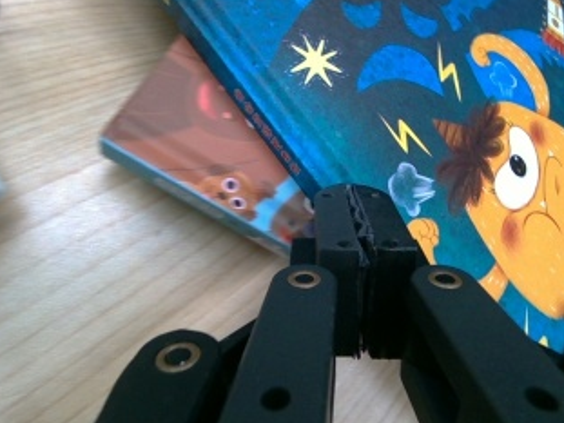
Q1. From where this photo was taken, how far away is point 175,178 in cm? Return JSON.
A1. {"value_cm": 10.1}

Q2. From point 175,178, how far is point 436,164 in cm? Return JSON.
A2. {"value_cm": 7.9}

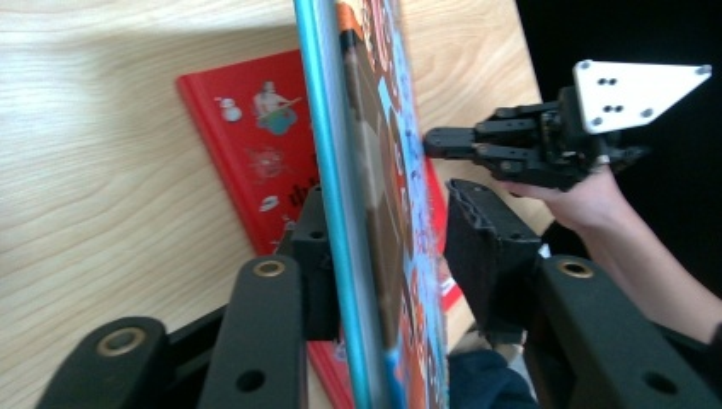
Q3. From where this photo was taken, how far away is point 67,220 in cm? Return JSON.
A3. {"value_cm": 17.4}

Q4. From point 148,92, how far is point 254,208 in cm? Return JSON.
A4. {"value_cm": 8.4}

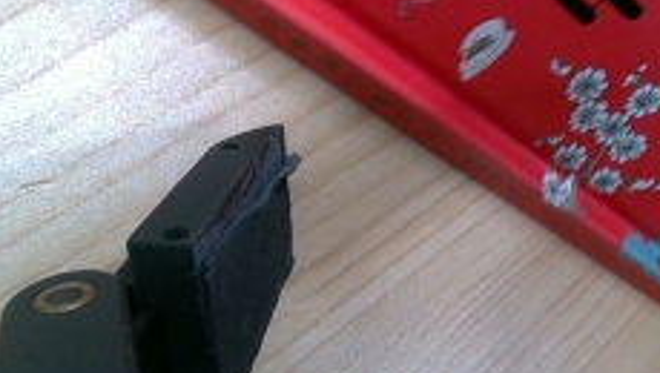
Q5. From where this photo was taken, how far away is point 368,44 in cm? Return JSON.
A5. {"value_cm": 10.2}

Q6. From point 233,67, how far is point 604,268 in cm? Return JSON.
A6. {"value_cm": 9.6}

